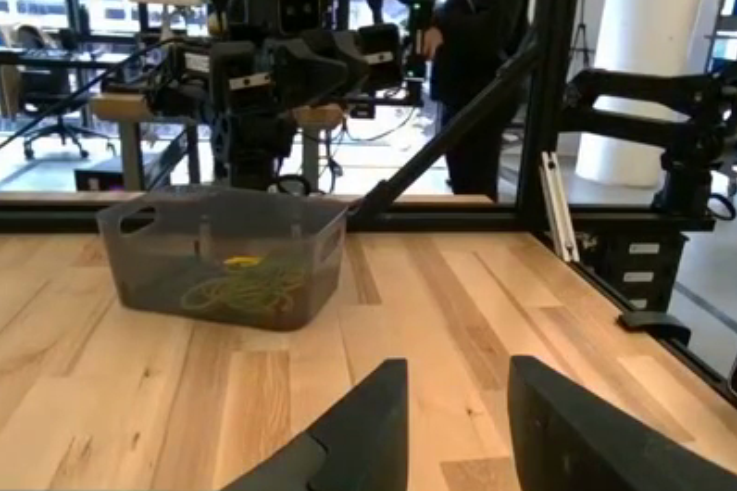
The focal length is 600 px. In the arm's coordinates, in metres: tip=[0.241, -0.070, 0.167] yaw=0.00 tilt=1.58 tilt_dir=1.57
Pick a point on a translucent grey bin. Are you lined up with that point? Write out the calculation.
Translucent grey bin: pixel (226, 254)
Spot straight below the gripper: below the picture
Error right in the picture: about -0.163 m
Error up in the picture: about 0.398 m
Picture right, in the arm's axes = (cos(yaw), sin(yaw)) = (cos(0.00), sin(0.00)) = (1.000, 0.000)
Picture up, in the arm's axes = (-sin(yaw), cos(yaw)) = (0.000, 1.000)
Move = error right * picture right + error up * picture up = -0.163 * (1.000, 0.000) + 0.398 * (0.000, 1.000) = (-0.163, 0.398) m
Target = tip + move = (0.241, -0.070) + (-0.163, 0.398) = (0.078, 0.328) m
Distance to move = sqrt((-0.163)^2 + 0.398^2) = 0.430 m
Lined up (within 0.02 m)? 0.430 >= 0.02, so no
